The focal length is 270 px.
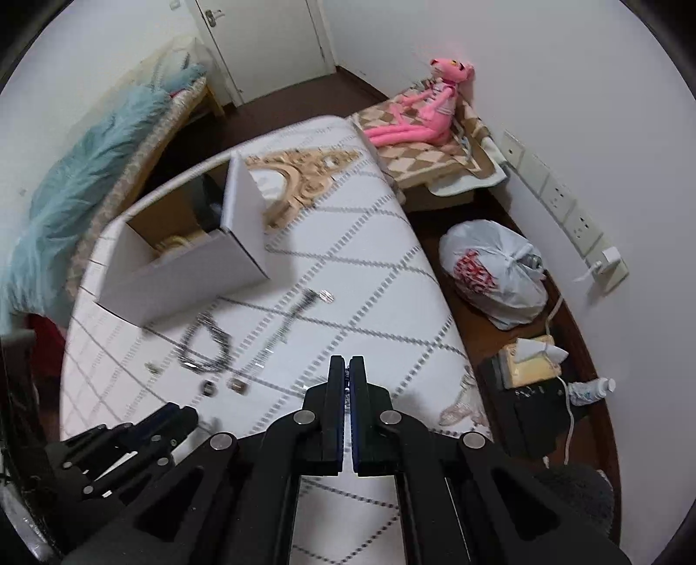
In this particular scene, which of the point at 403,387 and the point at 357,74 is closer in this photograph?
the point at 403,387

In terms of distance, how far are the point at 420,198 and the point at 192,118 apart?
235.8 centimetres

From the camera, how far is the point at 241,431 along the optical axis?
173 mm

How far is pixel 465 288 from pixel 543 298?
21.3 cm

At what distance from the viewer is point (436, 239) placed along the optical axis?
0.725 metres

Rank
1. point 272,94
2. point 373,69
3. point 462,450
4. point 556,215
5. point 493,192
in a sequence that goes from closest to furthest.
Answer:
point 462,450 → point 556,215 → point 493,192 → point 373,69 → point 272,94

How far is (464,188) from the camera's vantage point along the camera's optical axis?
1.860ft

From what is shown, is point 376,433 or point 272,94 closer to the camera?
point 376,433

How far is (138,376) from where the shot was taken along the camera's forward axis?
21.3 cm

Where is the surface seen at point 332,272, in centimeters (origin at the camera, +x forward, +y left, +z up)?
(22.2, 1.1, 1.9)

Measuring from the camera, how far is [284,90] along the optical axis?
1759 millimetres

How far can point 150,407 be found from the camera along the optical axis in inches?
7.64

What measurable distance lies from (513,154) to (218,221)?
663mm

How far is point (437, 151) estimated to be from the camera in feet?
1.995

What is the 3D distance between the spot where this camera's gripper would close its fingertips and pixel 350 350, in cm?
5.9

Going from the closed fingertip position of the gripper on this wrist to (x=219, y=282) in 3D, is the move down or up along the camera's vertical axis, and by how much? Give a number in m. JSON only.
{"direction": "up", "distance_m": 0.048}

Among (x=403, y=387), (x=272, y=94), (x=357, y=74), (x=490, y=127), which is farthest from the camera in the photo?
(x=272, y=94)

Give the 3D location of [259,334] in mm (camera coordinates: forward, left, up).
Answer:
(209, 70, -31)

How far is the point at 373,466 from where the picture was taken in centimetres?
6.6

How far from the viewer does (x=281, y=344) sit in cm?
20.1

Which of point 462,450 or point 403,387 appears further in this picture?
point 403,387

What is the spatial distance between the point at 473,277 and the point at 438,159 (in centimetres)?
32.2

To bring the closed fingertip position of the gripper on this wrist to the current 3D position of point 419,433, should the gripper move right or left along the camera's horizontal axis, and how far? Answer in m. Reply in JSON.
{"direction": "right", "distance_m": 0.021}

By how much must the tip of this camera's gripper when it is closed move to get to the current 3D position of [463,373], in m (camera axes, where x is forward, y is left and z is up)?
(0.036, -0.078, -0.016)

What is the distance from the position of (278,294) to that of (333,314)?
0.175 ft

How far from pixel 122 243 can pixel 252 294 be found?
19.3 centimetres

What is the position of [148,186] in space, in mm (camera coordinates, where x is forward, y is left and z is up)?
(1272, 1271, 705)
